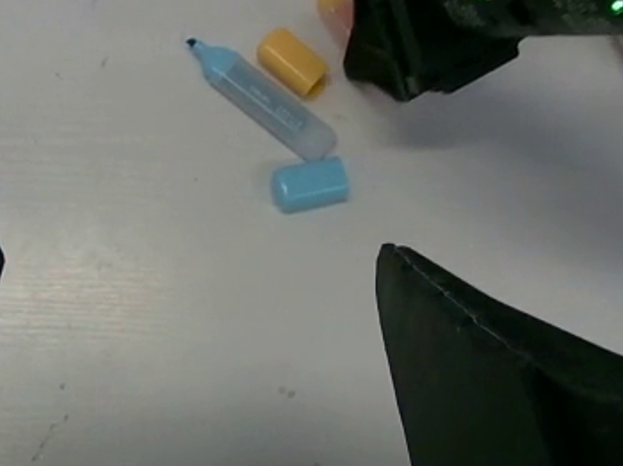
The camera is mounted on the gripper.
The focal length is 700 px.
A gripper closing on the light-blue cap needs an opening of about 2.7 cm.
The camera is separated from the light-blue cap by 38.4 cm.
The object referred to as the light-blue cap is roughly 4.2 cm long.
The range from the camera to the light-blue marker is 40.1 cm.
